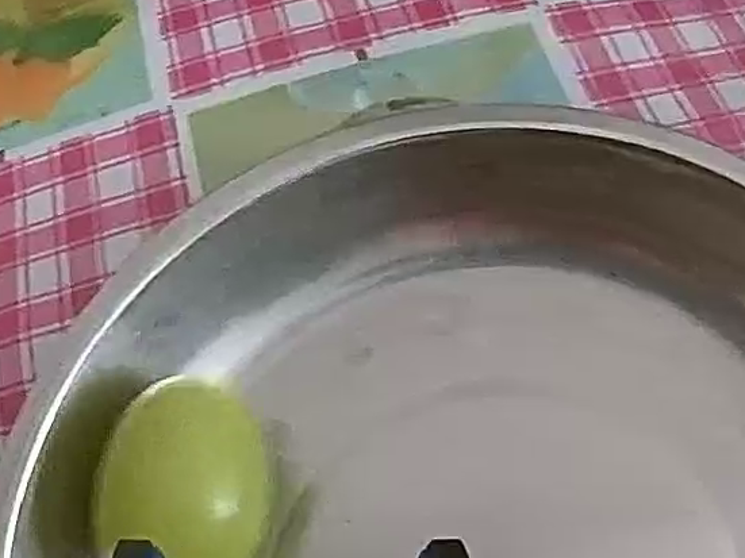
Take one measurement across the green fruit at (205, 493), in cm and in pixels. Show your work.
Physical size ≈ 3.9 cm
Edges: (105, 447), (266, 522)
Size in the image = √((266 − 105)² + (522 − 447)²) = 178 px
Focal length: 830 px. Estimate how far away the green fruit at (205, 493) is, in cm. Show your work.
Depth = focal length × physical size ÷ size in the image = 830 × 3.9 ÷ 178 = 18.2 cm
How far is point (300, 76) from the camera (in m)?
0.248
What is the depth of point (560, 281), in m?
0.203
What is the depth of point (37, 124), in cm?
26.2
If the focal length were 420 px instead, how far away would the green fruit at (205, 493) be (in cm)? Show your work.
Depth = focal length × physical size ÷ size in the image = 420 × 3.9 ÷ 178 = 9.2 cm
